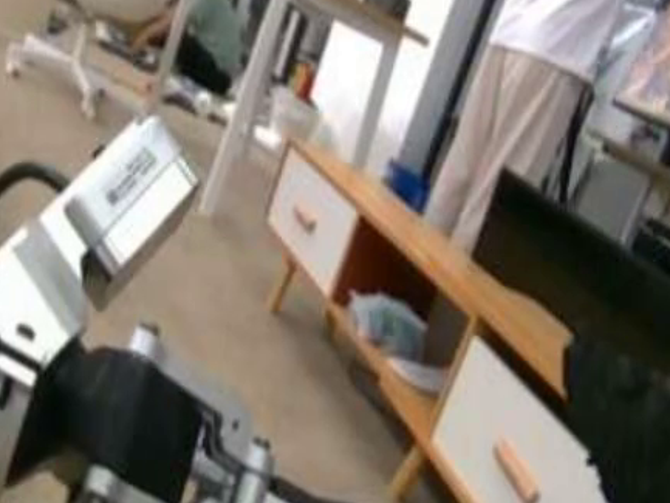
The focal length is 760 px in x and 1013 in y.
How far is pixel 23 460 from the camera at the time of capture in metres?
0.202

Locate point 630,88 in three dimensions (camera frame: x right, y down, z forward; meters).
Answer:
(1.096, -0.446, 3.169)

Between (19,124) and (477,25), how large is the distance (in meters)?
2.281

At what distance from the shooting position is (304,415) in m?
1.767

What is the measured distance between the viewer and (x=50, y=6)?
346.6 centimetres

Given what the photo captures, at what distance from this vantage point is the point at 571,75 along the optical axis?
2.416 m

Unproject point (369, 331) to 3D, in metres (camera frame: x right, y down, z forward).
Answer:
(0.074, 0.144, 1.815)

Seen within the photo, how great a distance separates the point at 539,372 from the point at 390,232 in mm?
507

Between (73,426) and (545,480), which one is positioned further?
(545,480)

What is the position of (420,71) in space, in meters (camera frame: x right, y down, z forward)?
(0.394, -0.648, 3.944)

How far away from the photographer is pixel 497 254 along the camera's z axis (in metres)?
1.961

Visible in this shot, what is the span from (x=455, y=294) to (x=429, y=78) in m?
2.446

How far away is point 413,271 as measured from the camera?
2.022m

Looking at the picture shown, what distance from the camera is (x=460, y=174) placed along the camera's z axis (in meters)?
2.597

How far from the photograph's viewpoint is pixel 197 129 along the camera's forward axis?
386.4 centimetres

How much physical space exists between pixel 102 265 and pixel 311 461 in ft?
4.600

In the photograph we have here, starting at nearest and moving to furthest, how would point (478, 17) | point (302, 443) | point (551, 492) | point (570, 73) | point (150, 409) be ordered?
point (150, 409) → point (551, 492) → point (302, 443) → point (570, 73) → point (478, 17)

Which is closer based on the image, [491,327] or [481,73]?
[491,327]

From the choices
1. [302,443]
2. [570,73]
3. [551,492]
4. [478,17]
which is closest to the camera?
[551,492]

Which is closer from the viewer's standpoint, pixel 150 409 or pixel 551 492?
pixel 150 409

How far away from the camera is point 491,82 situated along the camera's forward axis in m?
2.536

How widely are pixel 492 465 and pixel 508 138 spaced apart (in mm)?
1233

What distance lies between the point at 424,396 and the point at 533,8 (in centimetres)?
113.3
